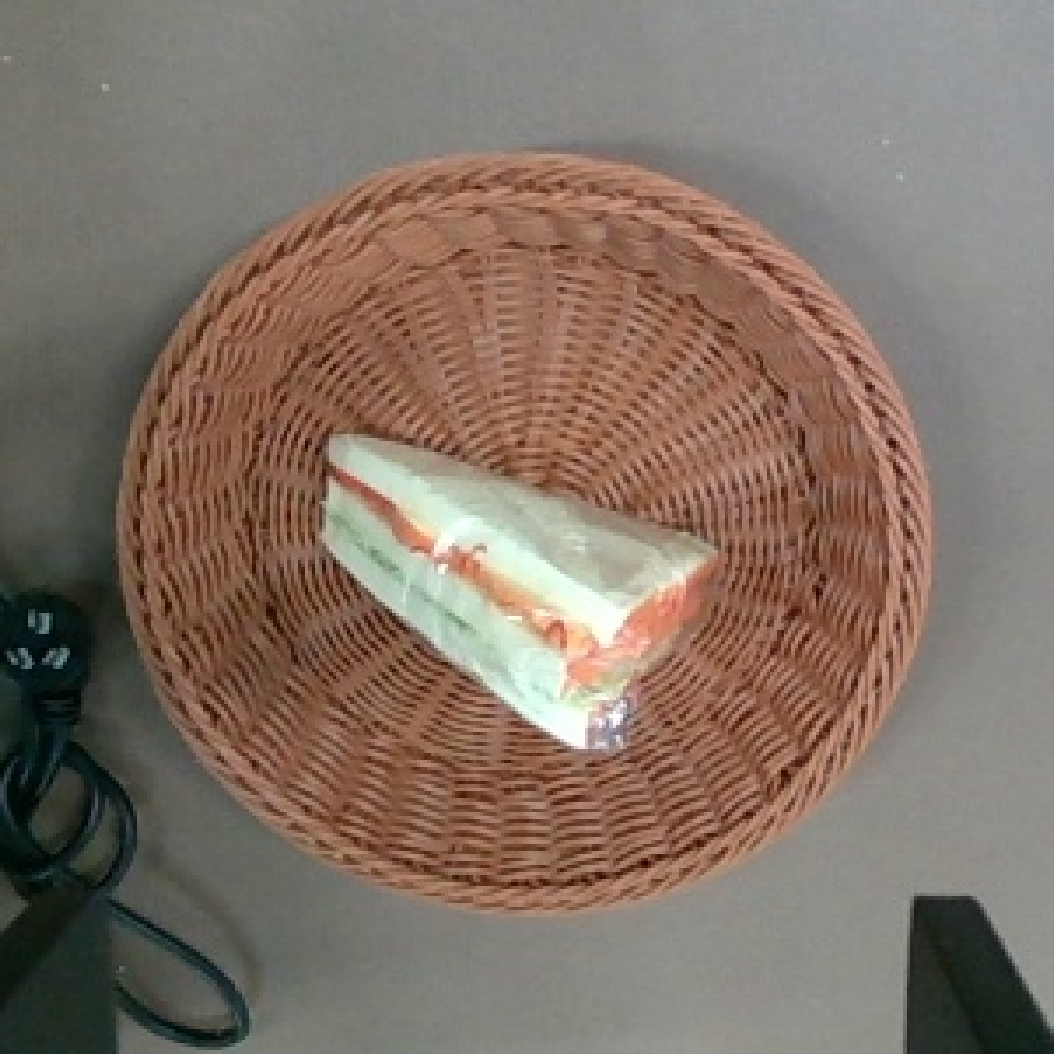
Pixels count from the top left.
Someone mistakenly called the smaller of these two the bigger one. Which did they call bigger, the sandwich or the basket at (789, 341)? the sandwich
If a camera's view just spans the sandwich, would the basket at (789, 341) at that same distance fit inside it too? no
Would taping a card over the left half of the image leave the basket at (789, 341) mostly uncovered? yes
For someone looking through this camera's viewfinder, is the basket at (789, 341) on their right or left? right
